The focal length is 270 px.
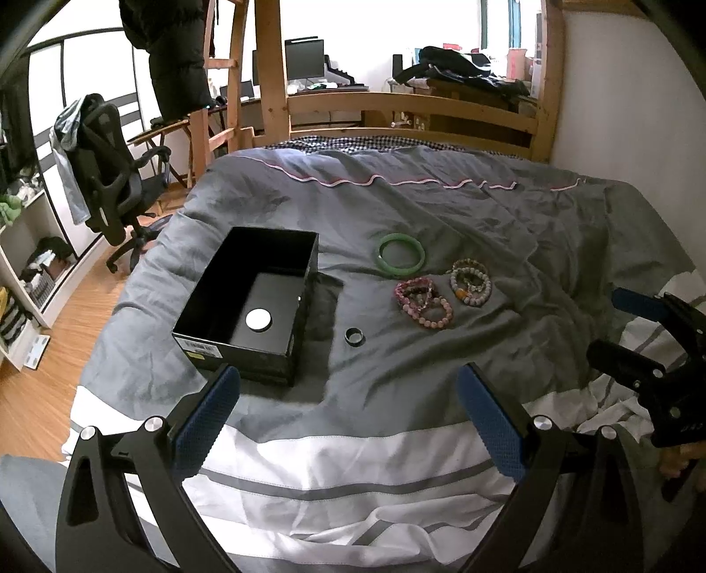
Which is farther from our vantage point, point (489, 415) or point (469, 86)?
point (469, 86)

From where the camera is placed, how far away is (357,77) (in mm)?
1573

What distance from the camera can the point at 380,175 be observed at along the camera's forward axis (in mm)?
564

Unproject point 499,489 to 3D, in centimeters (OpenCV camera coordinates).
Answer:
(13.0, 17.2, 16.5)

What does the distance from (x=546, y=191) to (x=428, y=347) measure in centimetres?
55.2

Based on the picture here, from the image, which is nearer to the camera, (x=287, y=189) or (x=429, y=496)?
(x=429, y=496)

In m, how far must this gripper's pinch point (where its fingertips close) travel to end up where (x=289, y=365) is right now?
0.116

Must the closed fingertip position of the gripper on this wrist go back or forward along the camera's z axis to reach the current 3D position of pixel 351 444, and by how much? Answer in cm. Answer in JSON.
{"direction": "forward", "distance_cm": 5.8}

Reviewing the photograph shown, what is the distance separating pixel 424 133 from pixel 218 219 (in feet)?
2.737

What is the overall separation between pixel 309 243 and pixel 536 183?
0.629m

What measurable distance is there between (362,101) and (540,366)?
0.943 metres

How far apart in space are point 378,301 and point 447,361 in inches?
4.60

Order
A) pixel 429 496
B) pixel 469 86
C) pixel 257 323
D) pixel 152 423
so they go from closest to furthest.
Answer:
pixel 152 423, pixel 429 496, pixel 257 323, pixel 469 86

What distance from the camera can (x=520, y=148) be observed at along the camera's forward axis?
0.847 meters

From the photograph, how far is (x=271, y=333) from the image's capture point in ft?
0.979

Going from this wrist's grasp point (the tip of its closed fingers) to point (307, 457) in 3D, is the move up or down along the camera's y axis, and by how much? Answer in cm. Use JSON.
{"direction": "down", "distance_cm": 8.7}

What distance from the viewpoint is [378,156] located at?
63.3cm

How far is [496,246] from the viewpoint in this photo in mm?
374

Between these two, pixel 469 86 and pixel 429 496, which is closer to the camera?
pixel 429 496

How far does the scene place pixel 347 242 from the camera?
15.96 inches

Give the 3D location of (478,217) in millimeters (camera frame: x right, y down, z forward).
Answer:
(226, -135, 431)

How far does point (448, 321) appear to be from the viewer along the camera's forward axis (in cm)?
30.9

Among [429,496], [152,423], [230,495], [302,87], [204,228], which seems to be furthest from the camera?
[302,87]

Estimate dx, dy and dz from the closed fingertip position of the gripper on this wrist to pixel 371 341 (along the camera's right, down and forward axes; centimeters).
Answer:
(2.3, 1.7, 16.4)

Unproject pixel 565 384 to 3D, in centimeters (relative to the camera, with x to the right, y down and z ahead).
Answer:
(23.7, 10.0, 21.9)

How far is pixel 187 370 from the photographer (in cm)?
24.6

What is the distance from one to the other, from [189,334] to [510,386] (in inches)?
12.80
